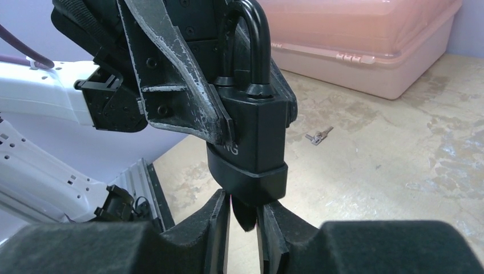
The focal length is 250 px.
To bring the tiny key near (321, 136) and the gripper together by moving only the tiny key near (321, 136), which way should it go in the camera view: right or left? left
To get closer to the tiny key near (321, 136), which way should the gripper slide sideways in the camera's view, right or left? right
